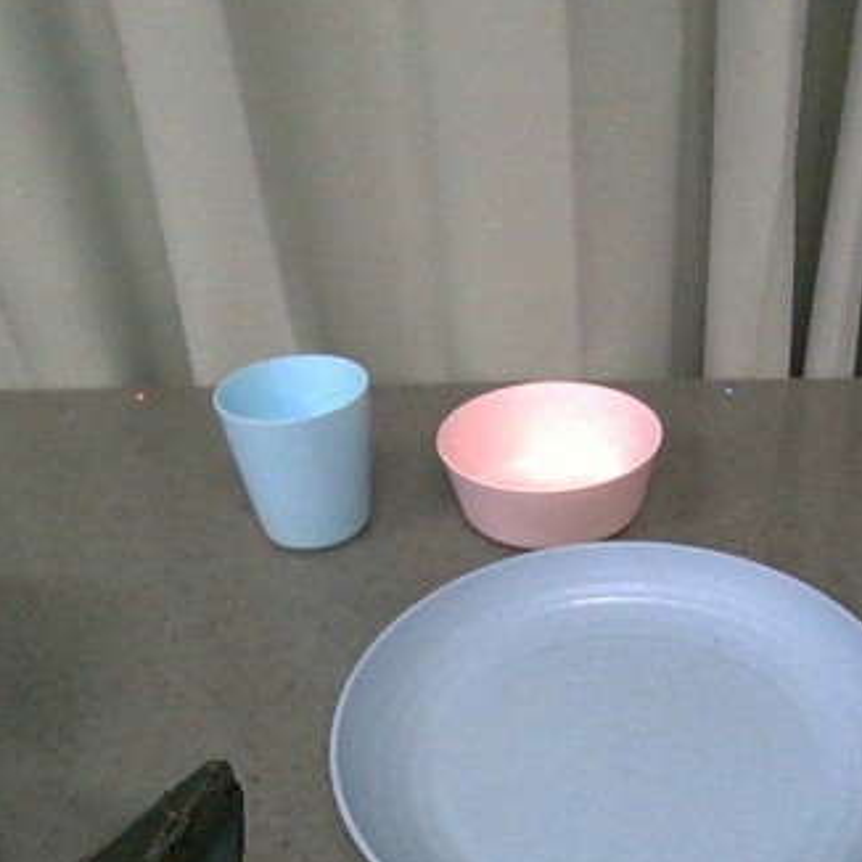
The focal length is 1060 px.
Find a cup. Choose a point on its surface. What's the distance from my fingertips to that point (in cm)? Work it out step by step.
Where the fingertips would meet: pixel (670, 786), depth ≈ 10.0 cm
Cup: pixel (318, 464), depth ≈ 51.9 cm
Ahead = object depth - fingertip depth = 51.9 - 10.0 = 41.9 cm
Right of the fingertips ≈ -14.0 cm
Down from the fingertips ≈ -6.5 cm
Total distance = √(ahead² + right² + down²) = √(41.9² + (-14.0)² + (-6.5)²) = 44.7 cm
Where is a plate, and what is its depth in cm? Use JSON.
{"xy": [625, 760], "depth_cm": 41.6}
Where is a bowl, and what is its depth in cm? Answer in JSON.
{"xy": [548, 458], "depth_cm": 60.8}
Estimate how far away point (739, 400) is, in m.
0.698
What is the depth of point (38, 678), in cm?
47.4
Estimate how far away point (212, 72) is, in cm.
59.8
